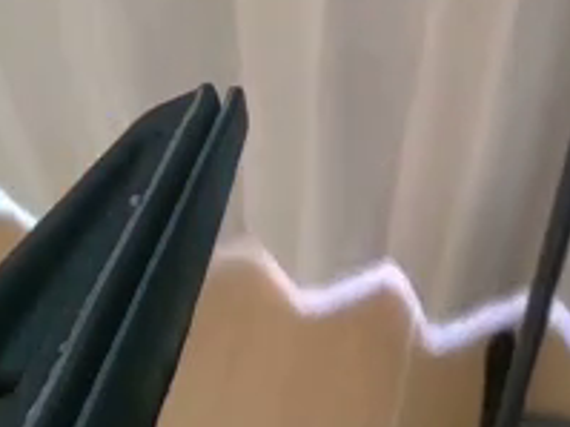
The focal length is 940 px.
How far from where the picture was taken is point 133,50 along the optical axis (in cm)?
110.5

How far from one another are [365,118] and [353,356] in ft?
1.147

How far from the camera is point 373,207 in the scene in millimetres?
1225

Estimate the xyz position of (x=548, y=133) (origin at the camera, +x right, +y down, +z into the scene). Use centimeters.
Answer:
(29.6, -9.0, 101.8)

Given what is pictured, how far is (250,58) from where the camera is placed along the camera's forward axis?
110.6 centimetres

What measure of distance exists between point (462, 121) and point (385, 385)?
1.293 feet

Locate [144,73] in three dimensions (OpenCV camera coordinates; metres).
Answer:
(-0.150, -0.163, 1.129)

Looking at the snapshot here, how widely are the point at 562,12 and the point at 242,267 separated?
0.633m

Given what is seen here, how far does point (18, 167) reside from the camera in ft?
4.468

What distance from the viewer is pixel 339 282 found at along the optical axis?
1.324 m

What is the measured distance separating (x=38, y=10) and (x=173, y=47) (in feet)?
0.478

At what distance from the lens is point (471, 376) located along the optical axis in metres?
1.232

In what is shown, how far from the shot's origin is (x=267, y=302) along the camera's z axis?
1325mm

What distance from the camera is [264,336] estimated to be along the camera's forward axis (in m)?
1.295

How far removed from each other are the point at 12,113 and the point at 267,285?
388 mm

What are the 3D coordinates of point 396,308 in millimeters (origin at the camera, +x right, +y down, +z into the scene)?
(158, 128, 1301)

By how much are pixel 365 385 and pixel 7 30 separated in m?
0.603

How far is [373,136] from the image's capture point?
1.111 m
